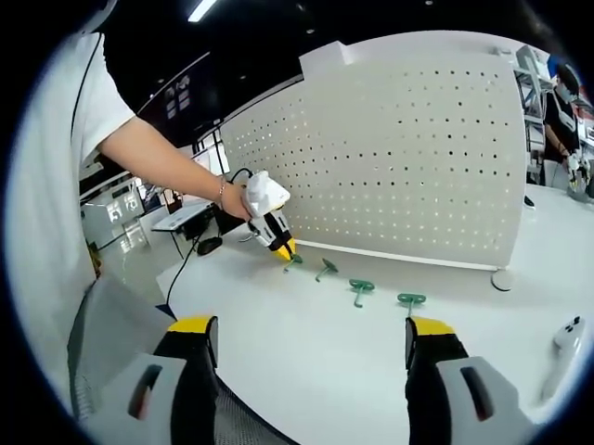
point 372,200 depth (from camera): 34.4 cm.
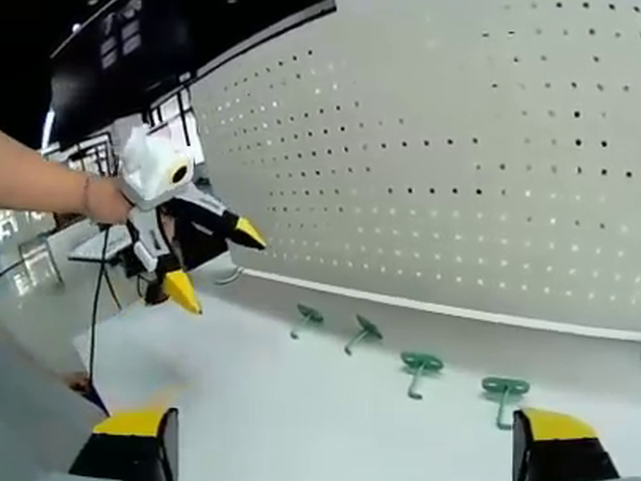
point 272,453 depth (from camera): 24.4 cm.
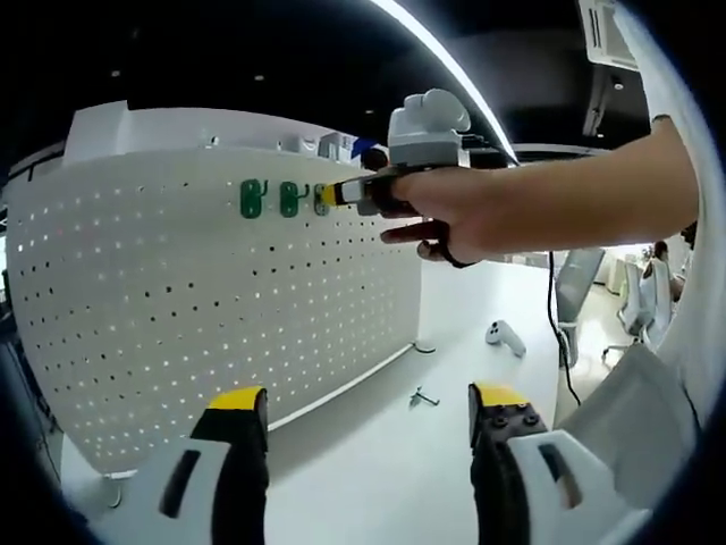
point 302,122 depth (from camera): 268.0 cm.
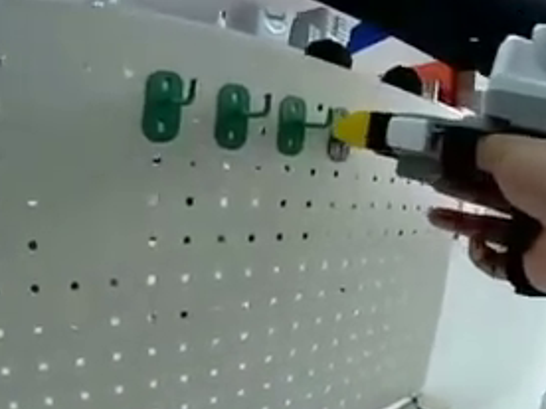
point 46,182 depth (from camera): 21.5 cm.
